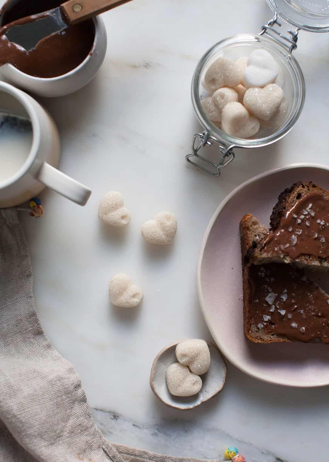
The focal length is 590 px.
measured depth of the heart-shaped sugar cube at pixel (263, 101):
42.4 centimetres
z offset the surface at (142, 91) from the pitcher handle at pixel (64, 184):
8.2 centimetres
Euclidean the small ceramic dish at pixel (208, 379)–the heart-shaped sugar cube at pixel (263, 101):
22.7 centimetres
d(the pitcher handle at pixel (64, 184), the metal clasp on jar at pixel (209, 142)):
13.2 centimetres
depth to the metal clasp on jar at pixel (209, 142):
47.4 centimetres
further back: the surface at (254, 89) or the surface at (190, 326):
the surface at (190, 326)
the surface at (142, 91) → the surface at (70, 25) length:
8.6 centimetres
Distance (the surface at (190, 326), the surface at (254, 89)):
19.9 centimetres
